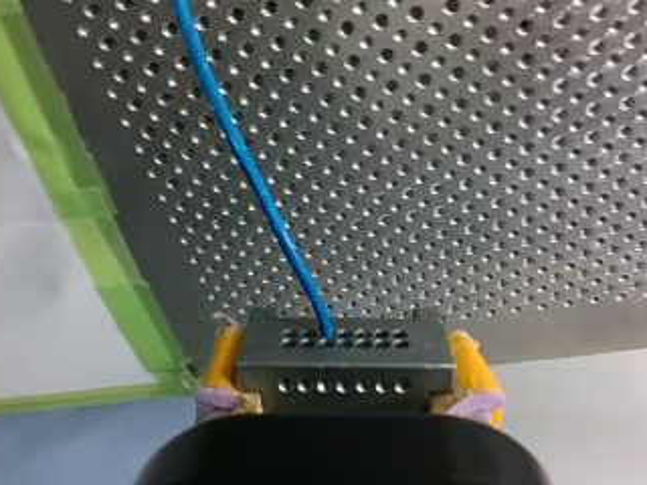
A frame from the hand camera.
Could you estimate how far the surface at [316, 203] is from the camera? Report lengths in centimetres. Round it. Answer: Roughly 44cm.
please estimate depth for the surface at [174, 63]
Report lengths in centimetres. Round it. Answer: Roughly 38cm.
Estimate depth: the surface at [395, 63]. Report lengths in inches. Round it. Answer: Depth: 14in.
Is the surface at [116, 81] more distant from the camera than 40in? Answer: nope
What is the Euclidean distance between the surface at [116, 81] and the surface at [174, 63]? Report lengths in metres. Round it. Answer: About 0.04m, straight-line.
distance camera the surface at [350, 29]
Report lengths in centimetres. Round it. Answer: Approximately 36cm.
